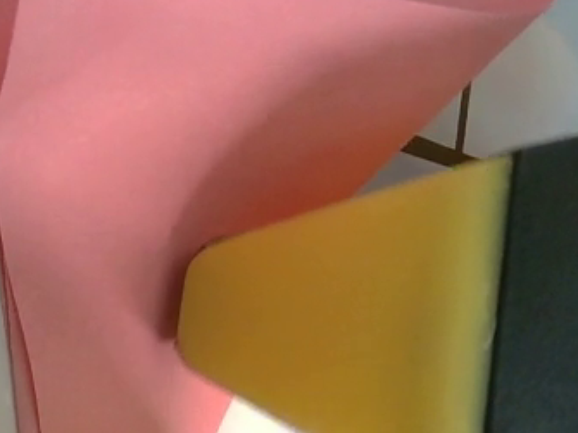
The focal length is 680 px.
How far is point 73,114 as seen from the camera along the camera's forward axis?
0.246 ft

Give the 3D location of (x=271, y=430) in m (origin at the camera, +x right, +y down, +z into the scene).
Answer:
(-0.003, 0.035, 0.109)

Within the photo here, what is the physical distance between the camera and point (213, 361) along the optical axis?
81 millimetres

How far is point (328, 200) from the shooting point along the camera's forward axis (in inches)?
4.45

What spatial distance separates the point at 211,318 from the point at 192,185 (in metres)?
0.018

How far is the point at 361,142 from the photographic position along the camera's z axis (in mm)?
115

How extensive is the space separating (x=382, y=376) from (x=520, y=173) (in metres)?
0.023

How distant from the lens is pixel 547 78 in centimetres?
19.6

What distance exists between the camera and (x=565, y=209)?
0.066 metres

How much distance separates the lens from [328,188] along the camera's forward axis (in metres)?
0.113

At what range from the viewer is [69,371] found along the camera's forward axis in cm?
7.6

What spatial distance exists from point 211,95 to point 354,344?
0.127 ft

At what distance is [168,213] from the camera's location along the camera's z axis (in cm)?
8.7

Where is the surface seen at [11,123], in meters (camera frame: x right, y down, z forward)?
(-0.029, -0.010, 0.069)

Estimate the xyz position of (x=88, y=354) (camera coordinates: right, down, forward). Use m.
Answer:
(-0.024, 0.016, 0.078)

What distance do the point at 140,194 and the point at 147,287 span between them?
1.2cm

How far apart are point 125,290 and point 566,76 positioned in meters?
0.165
